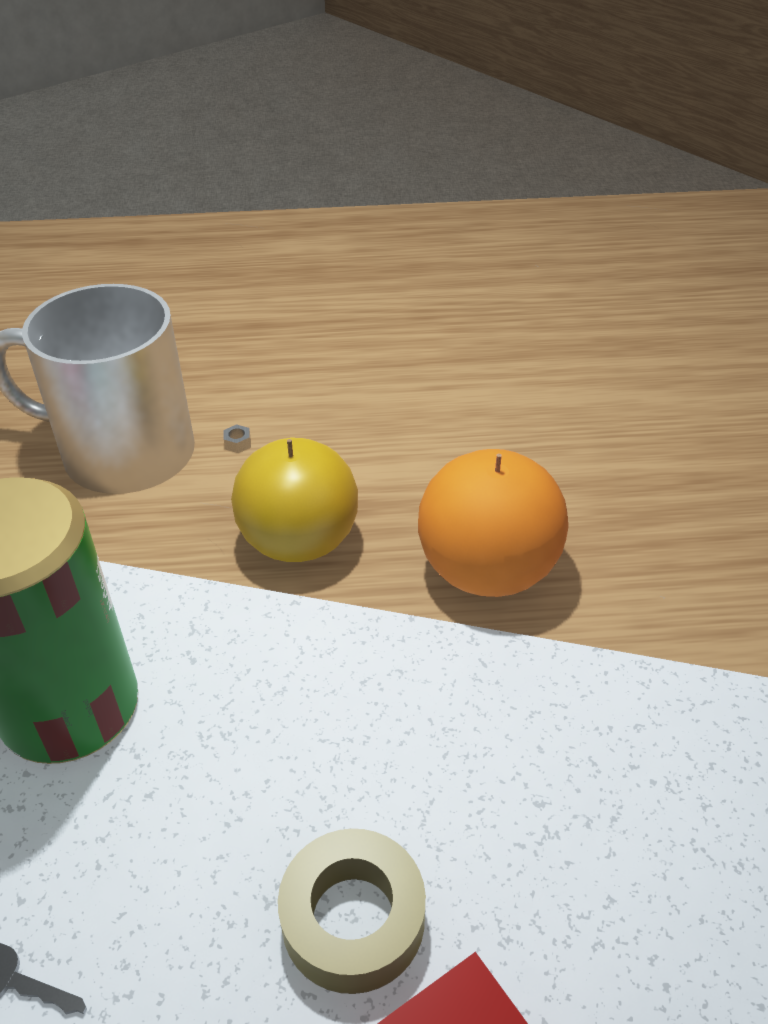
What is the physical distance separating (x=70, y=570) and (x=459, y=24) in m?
3.752

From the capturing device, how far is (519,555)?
460 mm

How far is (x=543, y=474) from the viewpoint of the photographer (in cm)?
47.7

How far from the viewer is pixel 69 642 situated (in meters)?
0.384

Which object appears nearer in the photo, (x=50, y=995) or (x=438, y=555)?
(x=50, y=995)

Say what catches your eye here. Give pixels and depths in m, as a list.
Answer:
- can (57, 630): 0.376 m
- mug (110, 399): 0.518 m

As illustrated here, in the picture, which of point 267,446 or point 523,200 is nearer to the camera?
point 267,446

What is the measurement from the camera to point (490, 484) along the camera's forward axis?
464mm

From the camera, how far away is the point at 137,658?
0.476 meters

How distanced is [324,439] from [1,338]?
197mm

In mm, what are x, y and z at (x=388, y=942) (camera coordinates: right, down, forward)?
(2, 161, 356)

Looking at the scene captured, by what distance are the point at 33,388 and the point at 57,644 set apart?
31.3 cm

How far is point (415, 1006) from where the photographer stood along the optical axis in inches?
12.24

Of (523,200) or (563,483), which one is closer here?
(563,483)

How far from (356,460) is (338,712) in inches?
7.24

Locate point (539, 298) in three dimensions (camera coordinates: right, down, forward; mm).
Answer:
(117, -161, 717)

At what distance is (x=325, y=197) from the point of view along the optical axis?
2.887 meters

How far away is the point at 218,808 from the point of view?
417 millimetres
